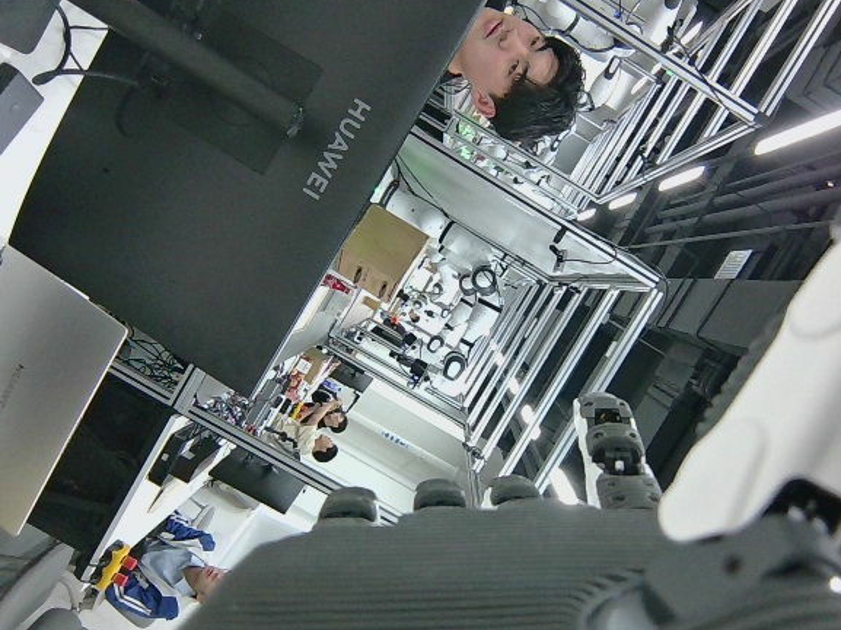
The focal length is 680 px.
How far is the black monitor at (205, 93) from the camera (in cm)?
71.4
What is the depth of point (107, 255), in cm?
71.5
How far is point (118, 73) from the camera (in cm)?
69.4
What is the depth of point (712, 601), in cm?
8.4
